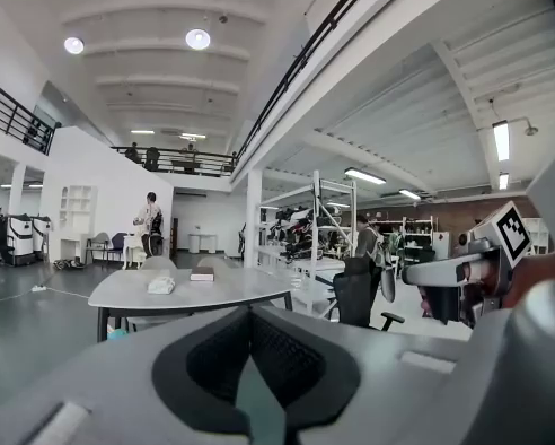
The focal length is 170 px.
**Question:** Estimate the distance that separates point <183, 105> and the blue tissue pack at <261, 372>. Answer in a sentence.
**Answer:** I can't spot any blue tissue pack.

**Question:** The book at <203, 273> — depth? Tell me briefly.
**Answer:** Maybe 1.08 meters.

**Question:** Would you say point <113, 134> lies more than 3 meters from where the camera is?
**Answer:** yes

